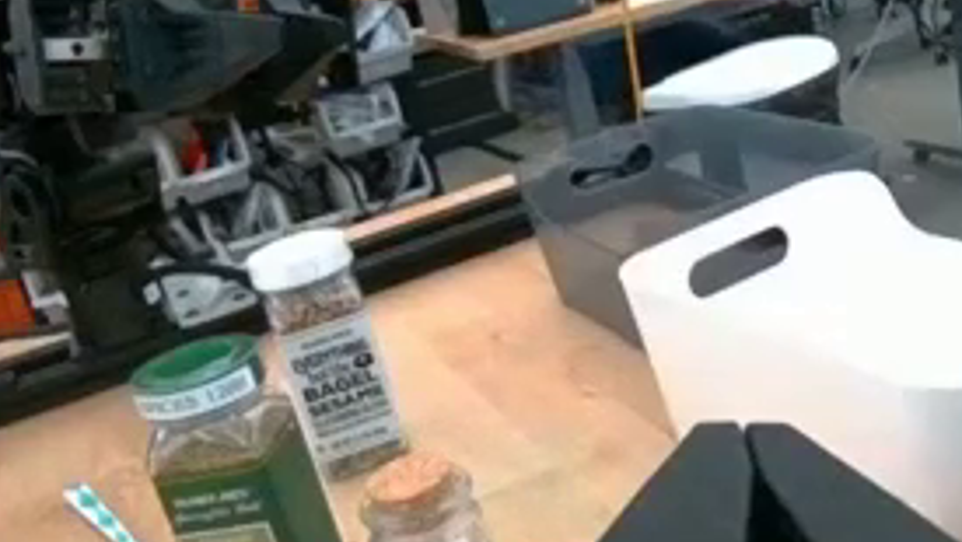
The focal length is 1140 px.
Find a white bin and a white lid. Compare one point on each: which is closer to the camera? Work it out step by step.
White bin: at (837, 365), depth ≈ 34.2 cm
White lid: at (309, 253), depth ≈ 46.7 cm
Depths: 34.2 < 46.7
Closer: white bin
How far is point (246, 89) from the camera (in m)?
0.556
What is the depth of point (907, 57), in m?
4.152
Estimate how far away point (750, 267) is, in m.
0.520
